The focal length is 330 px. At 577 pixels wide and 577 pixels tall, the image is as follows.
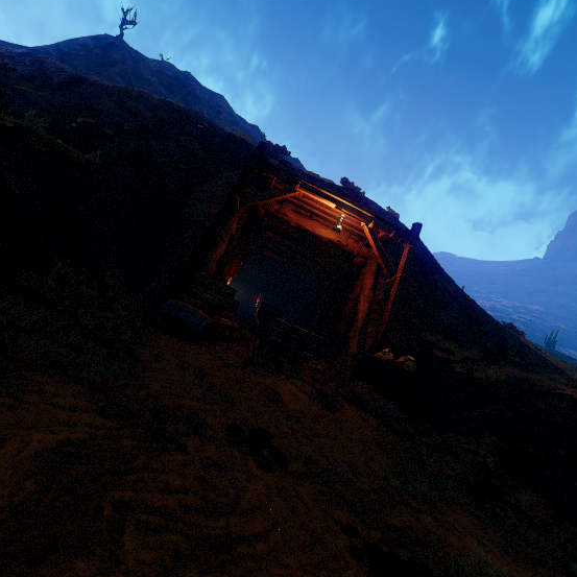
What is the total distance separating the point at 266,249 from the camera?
1590cm

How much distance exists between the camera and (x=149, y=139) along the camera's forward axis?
11670 millimetres

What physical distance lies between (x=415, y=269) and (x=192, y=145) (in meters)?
9.29

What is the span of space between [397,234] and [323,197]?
7.30 feet

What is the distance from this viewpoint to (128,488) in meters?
1.98

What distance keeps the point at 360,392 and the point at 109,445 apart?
5852 mm

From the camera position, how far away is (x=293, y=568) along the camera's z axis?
6.03ft

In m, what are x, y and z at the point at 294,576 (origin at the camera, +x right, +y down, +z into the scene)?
(0.04, 1.60, 1.79)

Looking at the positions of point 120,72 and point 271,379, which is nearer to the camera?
point 271,379

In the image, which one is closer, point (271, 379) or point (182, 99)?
point (271, 379)

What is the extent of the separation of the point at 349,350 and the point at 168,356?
571cm

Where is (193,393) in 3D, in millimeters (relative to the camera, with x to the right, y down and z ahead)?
(-1181, 1325, 4173)

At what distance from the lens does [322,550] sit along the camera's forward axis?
2122 millimetres

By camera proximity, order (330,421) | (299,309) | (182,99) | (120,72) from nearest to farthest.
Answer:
1. (330,421)
2. (299,309)
3. (120,72)
4. (182,99)

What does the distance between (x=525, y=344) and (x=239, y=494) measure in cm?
1350

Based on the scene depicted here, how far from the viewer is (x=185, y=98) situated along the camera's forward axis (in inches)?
1408

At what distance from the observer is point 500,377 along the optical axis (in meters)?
7.59

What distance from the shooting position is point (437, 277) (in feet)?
42.2

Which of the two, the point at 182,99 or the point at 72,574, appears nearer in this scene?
the point at 72,574

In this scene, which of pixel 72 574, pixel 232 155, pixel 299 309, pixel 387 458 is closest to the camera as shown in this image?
pixel 72 574

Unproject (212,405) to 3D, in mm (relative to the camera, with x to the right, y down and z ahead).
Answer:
(-918, 1425, 4034)

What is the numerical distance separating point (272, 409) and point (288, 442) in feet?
3.62

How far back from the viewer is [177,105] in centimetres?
1472
